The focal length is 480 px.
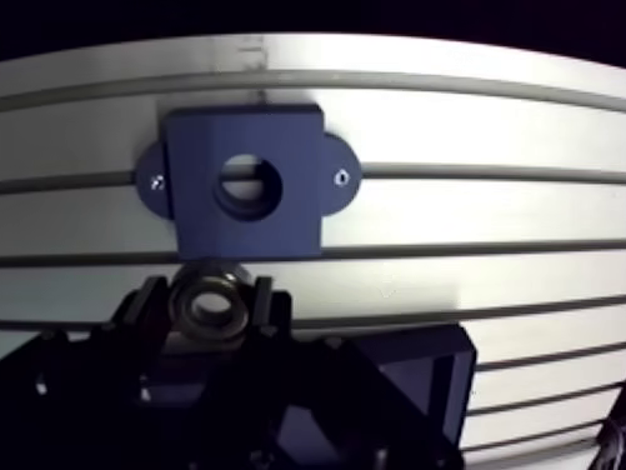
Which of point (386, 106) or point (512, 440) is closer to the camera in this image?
point (386, 106)

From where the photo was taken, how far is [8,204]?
245 millimetres

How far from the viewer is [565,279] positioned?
12.06 inches

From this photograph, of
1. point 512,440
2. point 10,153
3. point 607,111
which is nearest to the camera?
point 10,153

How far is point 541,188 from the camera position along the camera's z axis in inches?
10.78

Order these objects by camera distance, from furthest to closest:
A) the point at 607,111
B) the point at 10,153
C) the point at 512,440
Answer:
the point at 512,440, the point at 607,111, the point at 10,153

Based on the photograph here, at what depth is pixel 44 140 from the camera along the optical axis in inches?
9.16

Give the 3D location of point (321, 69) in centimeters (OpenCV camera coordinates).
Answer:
(0.5, -8.5, 23.5)

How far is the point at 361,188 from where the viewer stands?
0.864ft

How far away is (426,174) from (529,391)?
216 millimetres

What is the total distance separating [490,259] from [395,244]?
65mm

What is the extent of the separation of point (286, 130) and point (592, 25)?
0.200m

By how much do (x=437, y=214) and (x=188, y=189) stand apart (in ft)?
0.467

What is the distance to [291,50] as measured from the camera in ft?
0.750

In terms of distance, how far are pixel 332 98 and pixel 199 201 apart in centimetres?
8.6

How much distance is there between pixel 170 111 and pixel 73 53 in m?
0.064

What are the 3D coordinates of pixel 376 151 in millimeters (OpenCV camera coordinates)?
(34, -45, 255)

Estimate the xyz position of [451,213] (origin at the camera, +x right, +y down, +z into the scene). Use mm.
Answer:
(82, -13, 275)

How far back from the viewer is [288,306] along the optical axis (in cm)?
15.9

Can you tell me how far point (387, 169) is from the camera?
0.265m

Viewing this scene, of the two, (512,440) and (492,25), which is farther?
(512,440)

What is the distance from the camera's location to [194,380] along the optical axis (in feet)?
0.941
